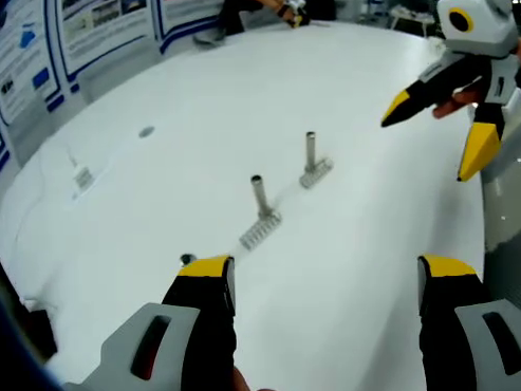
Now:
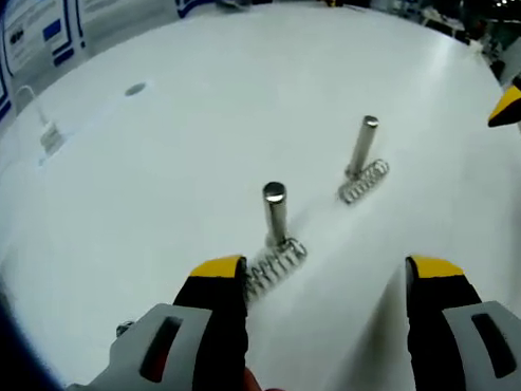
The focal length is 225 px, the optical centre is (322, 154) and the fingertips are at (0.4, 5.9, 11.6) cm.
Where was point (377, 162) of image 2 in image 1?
[325, 159]
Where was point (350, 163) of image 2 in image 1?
[306, 162]
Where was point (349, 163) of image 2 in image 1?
[305, 162]
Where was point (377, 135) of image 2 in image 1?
[317, 143]
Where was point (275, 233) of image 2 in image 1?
[262, 207]
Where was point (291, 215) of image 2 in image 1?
[271, 198]
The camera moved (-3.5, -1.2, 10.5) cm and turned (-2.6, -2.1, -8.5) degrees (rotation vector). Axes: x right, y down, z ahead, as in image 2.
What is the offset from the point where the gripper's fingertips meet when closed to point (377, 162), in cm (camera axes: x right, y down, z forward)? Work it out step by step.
Same point in image 1: (325, 159)
Lens distortion: small
Without the rotation = (325, 159) rotated by (2.6, 2.1, 8.5) degrees = (333, 150)
Parallax in x = 333 - 377 = -44 px
Pixels from centre = 333 - 322 = 11 px
Depth = (focal length * move right - pixels from centre * move ahead) / parallax = (225 * (-3.5) - 11 * 10.5) / (-44) = (-787.5 - 115.5) / (-44) = -903 / (-44) = 20.5 cm
Right of the camera = (x - centre x) * depth / focal length = (377 - 322) * 20.5 / 225 = 5.0 cm
Down from the camera = (y - centre y) * depth / focal length = (162 - 154) * 20.5 / 225 = 0.7 cm
From the fingertips = (right, down, depth) - fingertips = (5.0, 0.7, 20.5) - (0.4, 5.9, 11.6) = (4.6, -5.2, 8.9) cm
Between the fingers? no
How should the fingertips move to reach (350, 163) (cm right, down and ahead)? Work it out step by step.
Same point in image 1: (306, 162)
Lens distortion: small
Without the rotation = (306, 162) rotated by (2.6, 2.1, 8.5) degrees = (314, 150)
Parallax in x = 314 - 350 = -36 px
Pixels from centre = 314 - 322 = -8 px
Depth = (focal length * move right - pixels from centre * move ahead) / parallax = (225 * (-3.5) - (-8) * 10.5) / (-36) = (-787.5 - (-84)) / (-36) = -703.5 / (-36) = 19.5 cm
Right of the camera = (x - centre x) * depth / focal length = (350 - 322) * 19.5 / 225 = 2.4 cm
Down from the camera = (y - centre y) * depth / focal length = (163 - 154) * 19.5 / 225 = 0.8 cm
From the fingertips = (right, down, depth) - fingertips = (2.4, 0.8, 19.5) - (0.4, 5.9, 11.6) = (2.0, -5.1, 7.9) cm
Between the fingers? no
